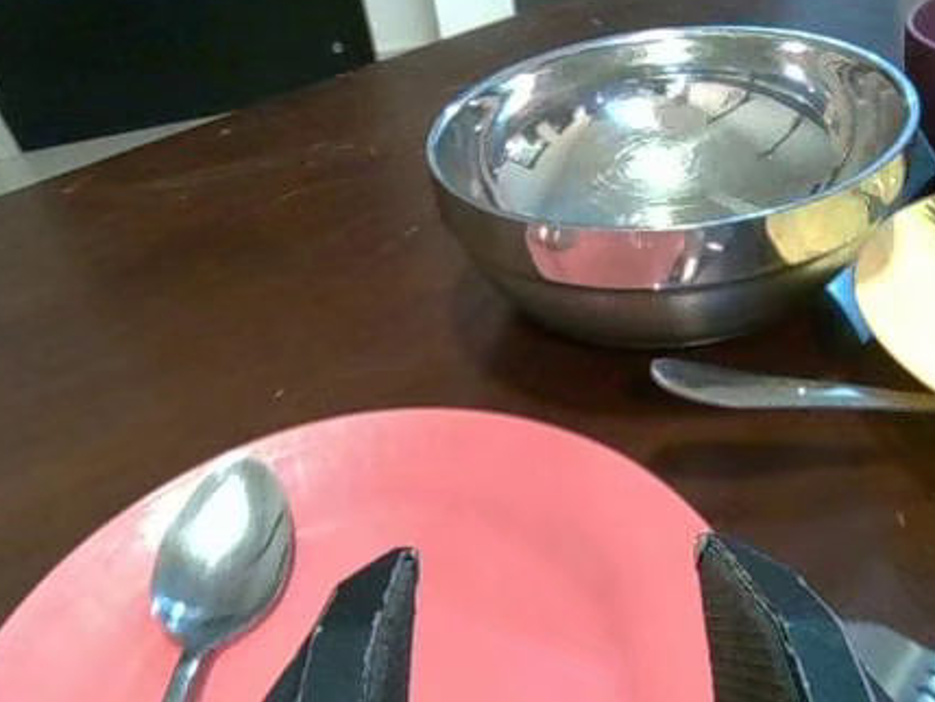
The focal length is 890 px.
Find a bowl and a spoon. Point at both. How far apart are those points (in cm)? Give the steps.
Bowl: at (661, 186), depth ≈ 35.7 cm
Spoon: at (221, 572), depth ≈ 25.4 cm
Gap across the image ≈ 20.4 cm
Depth gap = 35.7 − 25.4 = 10.3 cm
Total distance = √(gap across the image² + depth gap²) = √(20.4² + 10.3²) = 22.9 cm
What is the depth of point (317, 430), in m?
0.297
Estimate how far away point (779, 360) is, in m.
0.311
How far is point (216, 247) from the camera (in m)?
0.454
